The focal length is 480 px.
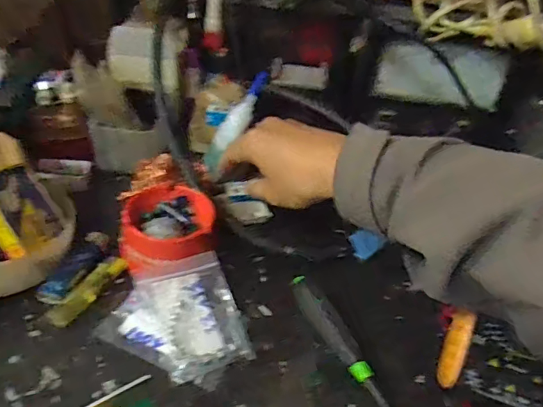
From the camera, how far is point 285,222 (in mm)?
486

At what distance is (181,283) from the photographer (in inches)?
15.03

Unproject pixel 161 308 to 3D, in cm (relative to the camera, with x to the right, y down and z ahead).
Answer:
(-8.5, 8.1, 37.2)

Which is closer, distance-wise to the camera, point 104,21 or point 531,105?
point 531,105

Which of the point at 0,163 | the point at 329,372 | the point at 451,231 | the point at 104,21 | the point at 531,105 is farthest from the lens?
the point at 104,21

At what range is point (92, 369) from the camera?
0.342 meters

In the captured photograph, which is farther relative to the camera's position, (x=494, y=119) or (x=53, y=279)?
(x=494, y=119)

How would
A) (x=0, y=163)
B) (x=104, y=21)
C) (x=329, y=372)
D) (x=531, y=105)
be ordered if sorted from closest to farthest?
(x=329, y=372) → (x=0, y=163) → (x=531, y=105) → (x=104, y=21)

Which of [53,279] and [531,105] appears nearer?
[53,279]

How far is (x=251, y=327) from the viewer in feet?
1.294

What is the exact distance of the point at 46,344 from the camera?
354mm

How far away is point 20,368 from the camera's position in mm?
336

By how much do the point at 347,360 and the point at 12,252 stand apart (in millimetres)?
279

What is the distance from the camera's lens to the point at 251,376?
35.8 centimetres

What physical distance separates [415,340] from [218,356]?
6.55 inches

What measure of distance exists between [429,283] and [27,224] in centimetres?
31.2

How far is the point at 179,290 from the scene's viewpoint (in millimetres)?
378

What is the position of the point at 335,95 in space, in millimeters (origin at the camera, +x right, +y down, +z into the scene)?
(85, -143, 649)

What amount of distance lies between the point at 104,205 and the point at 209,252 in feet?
0.598

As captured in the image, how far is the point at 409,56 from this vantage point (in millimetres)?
511

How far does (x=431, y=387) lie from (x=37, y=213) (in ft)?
1.129

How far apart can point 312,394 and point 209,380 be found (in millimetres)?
74

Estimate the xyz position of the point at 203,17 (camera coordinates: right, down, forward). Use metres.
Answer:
(-0.082, -0.226, 0.585)
